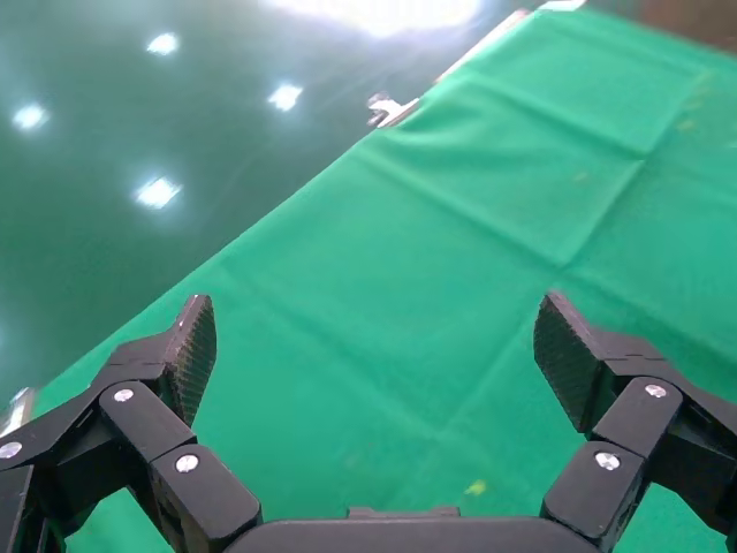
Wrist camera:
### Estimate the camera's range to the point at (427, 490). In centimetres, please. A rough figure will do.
46cm

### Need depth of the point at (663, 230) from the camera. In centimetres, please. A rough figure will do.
66cm

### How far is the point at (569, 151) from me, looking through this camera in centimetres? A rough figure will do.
73cm

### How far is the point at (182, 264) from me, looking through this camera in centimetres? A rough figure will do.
57cm

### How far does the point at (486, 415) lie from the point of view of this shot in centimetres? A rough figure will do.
50cm

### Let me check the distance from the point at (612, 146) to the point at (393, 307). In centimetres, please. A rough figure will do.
44cm

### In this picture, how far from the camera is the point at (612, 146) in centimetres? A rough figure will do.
75cm

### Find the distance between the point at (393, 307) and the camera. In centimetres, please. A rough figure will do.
56cm

